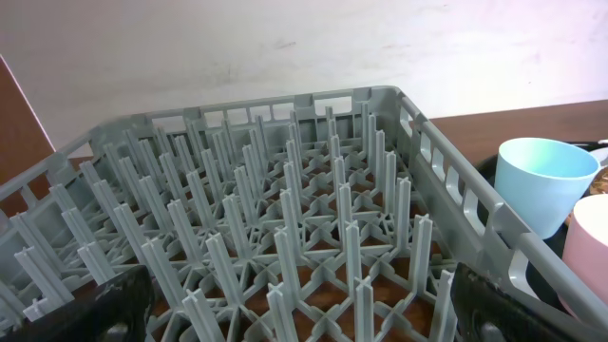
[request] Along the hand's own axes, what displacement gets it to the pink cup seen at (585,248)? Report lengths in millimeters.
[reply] In the end effector's own frame, reaching the pink cup seen at (585,248) takes a move of 190 mm to the right, 64 mm down and 92 mm forward.
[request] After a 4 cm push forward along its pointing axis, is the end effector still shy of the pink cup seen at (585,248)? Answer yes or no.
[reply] yes
